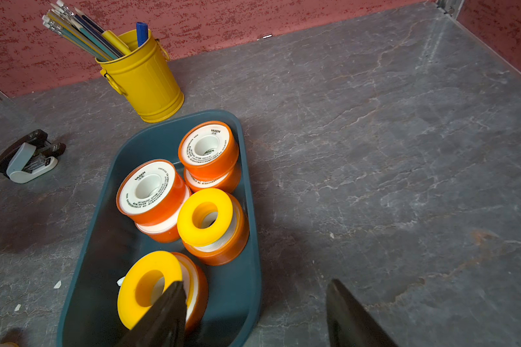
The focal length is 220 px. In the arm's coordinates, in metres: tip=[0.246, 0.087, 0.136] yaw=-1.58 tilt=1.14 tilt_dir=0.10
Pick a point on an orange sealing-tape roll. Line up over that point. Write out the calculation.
Orange sealing-tape roll: pixel (208, 148)
Going straight down, the gripper lands at: (285, 324)
Gap right in the picture: about -0.082 m
Gap up in the picture: about 0.175 m
Picture right, in the arm's axes = (cos(yaw), sin(yaw)) = (cos(-1.58), sin(-1.58)) = (-0.009, -1.000)
Picture up, in the arm's axes = (-sin(yaw), cos(yaw)) = (1.000, -0.009)
Move = gap right * picture right + gap up * picture up = -0.082 * (-0.009, -1.000) + 0.175 * (1.000, -0.009) = (0.176, 0.080) m
Goal = tip + move = (0.246, 0.087) + (0.176, 0.080) = (0.422, 0.167) m
Length of the move = sqrt(0.176^2 + 0.080^2) = 0.193 m
Lined up before the move (within 0.02 m)? 0.193 >= 0.02, so no
